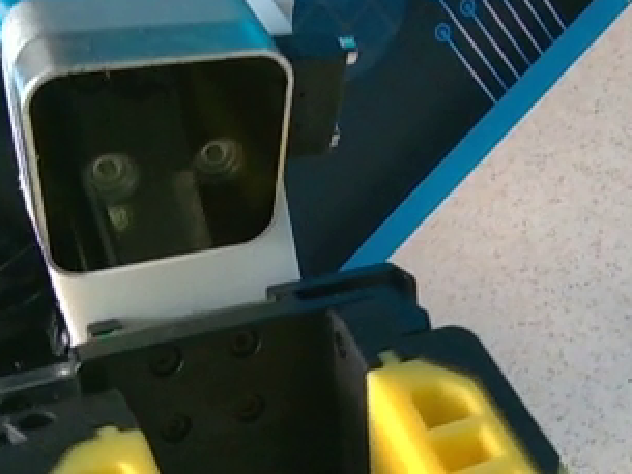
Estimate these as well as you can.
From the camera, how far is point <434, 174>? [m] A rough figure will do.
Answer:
0.84 m
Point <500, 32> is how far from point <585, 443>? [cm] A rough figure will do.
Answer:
51 cm
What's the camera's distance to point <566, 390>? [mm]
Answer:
504 mm
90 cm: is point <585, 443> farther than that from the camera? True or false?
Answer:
False
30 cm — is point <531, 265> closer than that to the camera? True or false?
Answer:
False
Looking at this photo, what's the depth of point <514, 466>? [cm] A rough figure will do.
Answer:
13 cm
